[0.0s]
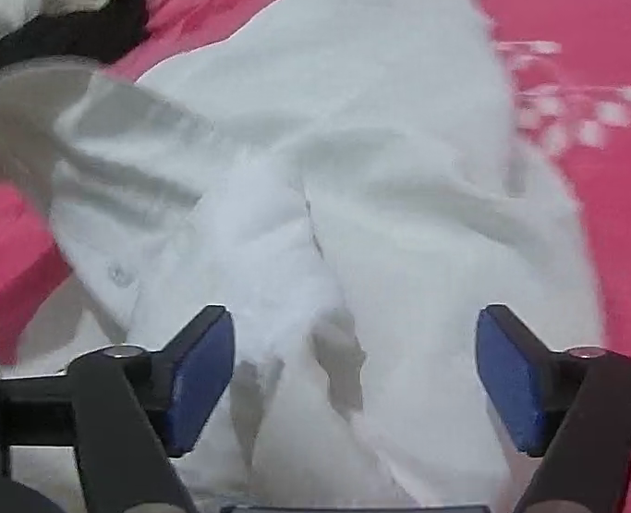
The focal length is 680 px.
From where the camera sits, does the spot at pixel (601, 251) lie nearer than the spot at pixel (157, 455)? no
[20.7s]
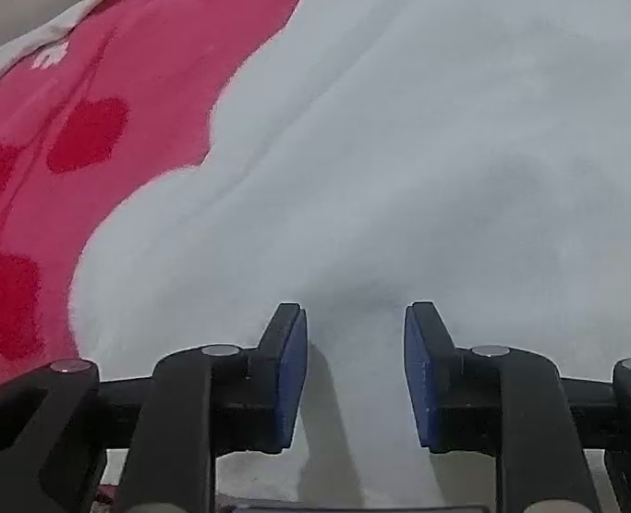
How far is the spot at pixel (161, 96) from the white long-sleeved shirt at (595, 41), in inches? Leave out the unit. 7.1
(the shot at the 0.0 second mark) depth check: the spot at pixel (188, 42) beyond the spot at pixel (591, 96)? yes
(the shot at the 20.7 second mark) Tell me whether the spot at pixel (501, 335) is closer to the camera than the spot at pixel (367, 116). yes
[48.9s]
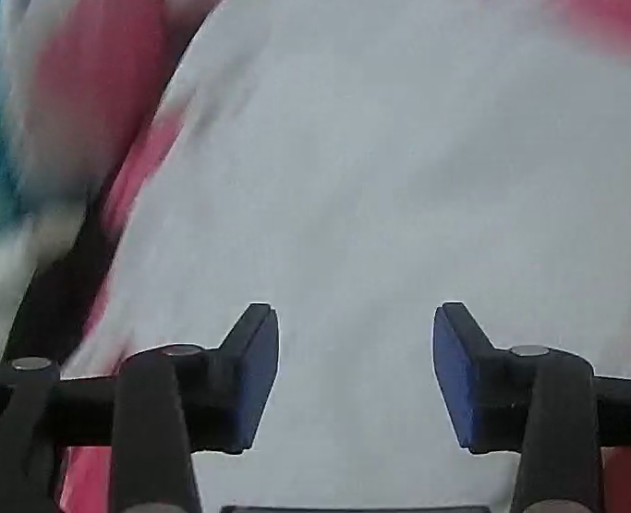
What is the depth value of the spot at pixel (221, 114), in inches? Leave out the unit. 24.0
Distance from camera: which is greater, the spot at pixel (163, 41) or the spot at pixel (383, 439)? spot at pixel (163, 41)
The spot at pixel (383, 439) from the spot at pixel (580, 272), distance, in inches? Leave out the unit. 3.8
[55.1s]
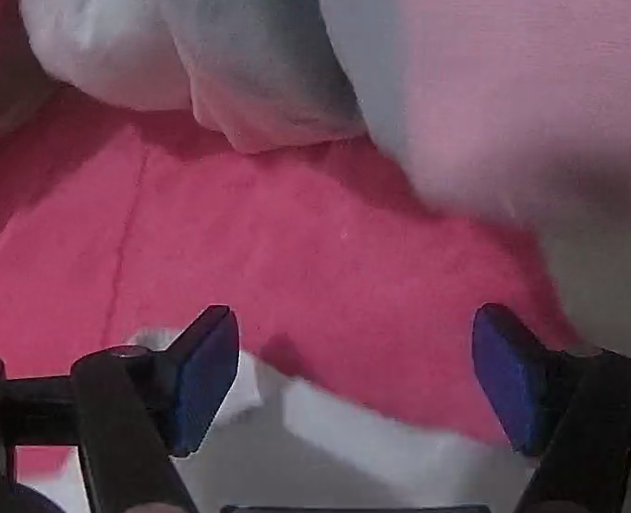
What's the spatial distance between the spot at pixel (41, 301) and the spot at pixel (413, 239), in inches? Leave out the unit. 6.3
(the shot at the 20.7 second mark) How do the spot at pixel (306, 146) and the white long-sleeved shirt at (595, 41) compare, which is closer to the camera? white long-sleeved shirt at (595, 41)
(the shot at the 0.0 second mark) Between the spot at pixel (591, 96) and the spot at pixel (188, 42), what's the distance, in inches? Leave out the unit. 15.7
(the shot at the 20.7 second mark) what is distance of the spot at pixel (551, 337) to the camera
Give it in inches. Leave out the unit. 5.5
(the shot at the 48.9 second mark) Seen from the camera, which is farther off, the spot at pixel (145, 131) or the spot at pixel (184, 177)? spot at pixel (145, 131)
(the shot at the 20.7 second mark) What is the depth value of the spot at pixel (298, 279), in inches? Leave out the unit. 7.0
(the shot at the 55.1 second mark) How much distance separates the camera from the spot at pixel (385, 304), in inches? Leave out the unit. 6.9
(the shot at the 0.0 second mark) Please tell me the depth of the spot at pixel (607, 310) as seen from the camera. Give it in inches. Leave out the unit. 8.1
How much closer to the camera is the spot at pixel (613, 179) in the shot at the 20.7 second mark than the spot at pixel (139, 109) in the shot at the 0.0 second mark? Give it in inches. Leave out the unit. 3.3
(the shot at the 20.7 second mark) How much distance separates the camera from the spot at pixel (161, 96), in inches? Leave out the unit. 11.0
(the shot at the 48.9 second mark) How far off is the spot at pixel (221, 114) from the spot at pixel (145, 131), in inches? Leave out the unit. 11.8
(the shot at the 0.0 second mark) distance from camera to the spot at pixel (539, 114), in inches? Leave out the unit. 11.8
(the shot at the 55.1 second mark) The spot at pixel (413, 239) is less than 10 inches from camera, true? yes
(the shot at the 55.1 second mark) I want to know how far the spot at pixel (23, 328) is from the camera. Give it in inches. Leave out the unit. 10.3
